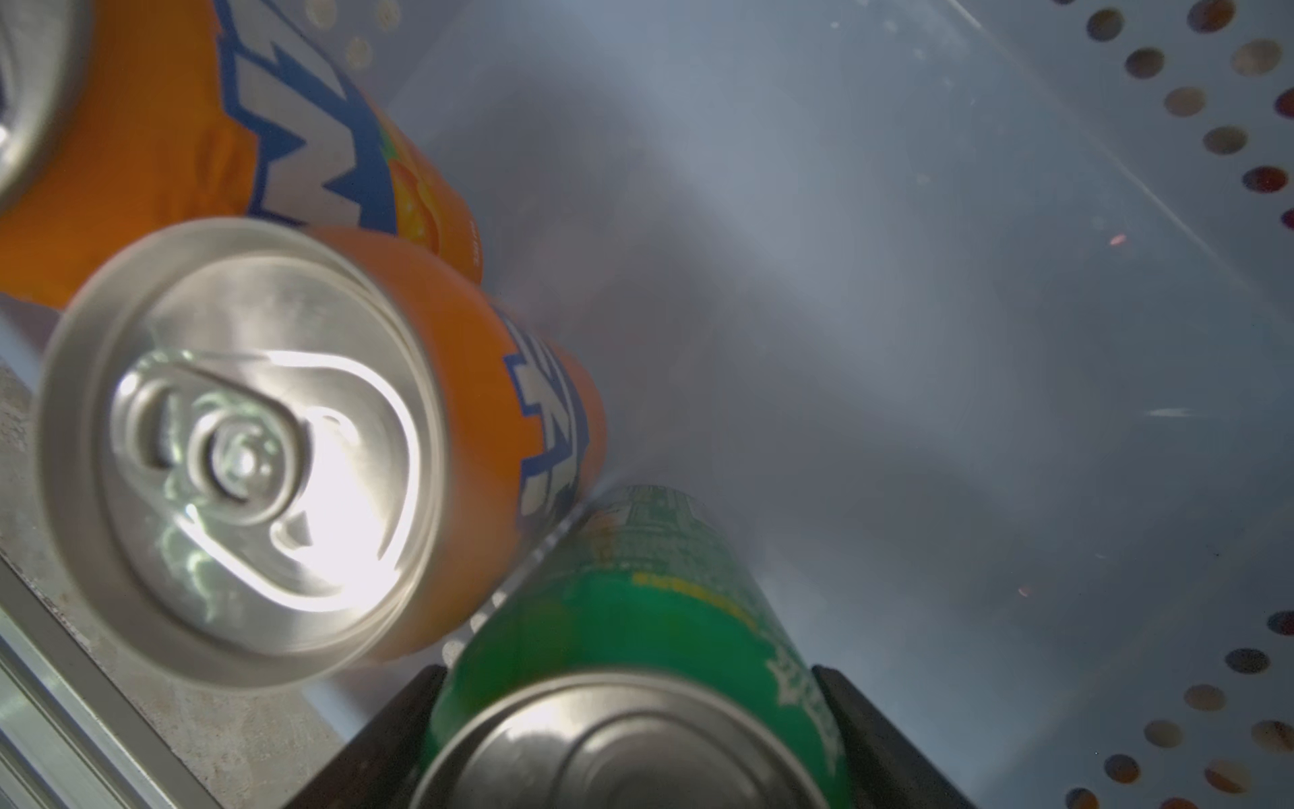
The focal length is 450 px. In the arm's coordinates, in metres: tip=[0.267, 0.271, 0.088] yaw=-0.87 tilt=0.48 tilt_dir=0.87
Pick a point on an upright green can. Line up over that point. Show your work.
Upright green can: at (630, 609)
Spot straight below the gripper: (647, 576)
Gap right in the image: about 0.002 m
Gap up in the image: about 0.027 m (measured parallel to the ground, though from here the point appears below the landing spot)
Image right, in the arm's axes = (cos(yaw), sin(yaw)) = (cos(-0.87), sin(-0.87)) = (0.645, -0.764)
Image up, in the arm's axes = (-sin(yaw), cos(yaw)) = (0.764, 0.645)
Move = gap right * image right + gap up * image up = 0.002 * (0.645, -0.764) + 0.027 * (0.764, 0.645) = (0.022, 0.016) m
New position = tip + move = (0.267, 0.271) + (0.022, 0.016) = (0.289, 0.287) m
Distance to move = sqrt(0.022^2 + 0.016^2) = 0.027 m
Already lined up (within 0.02 m)? 0.027 >= 0.02, so no
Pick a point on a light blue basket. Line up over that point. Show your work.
Light blue basket: at (944, 315)
Spot straight below the gripper: (647, 576)
Gap right in the image: about 0.100 m
Gap up in the image: about 0.087 m
Image right, in the arm's axes = (cos(yaw), sin(yaw)) = (cos(-0.87), sin(-0.87)) = (0.645, -0.764)
Image up, in the arm's axes = (-sin(yaw), cos(yaw)) = (0.764, 0.645)
Move = gap right * image right + gap up * image up = 0.100 * (0.645, -0.764) + 0.087 * (0.764, 0.645) = (0.131, -0.020) m
New position = tip + move = (0.267, 0.271) + (0.131, -0.020) = (0.398, 0.251) m
Distance to move = sqrt(0.131^2 + (-0.020)^2) = 0.133 m
Already lined up (within 0.02 m)? 0.133 >= 0.02, so no
